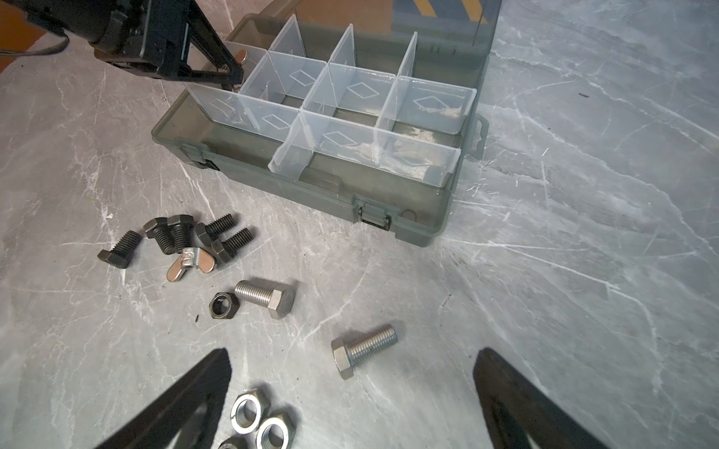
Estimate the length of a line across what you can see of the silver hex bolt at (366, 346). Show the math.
Actual span: about 4.9 cm
Edges: (335, 362), (395, 332)
Span in pixels = sqrt((395 - 335)^2 + (362 - 332)^2) = 67 px
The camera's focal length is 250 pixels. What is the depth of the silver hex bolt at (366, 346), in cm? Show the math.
Distance from the camera = focal length * actual span / span in pixels = 250 * 4.9 / 67 = 18.3 cm
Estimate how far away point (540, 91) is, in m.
0.286
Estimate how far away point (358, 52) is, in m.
0.302
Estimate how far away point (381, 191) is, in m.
0.256
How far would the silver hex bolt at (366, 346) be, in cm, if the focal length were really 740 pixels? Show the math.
Distance from the camera = focal length * actual span / span in pixels = 740 * 4.9 / 67 = 54.1 cm
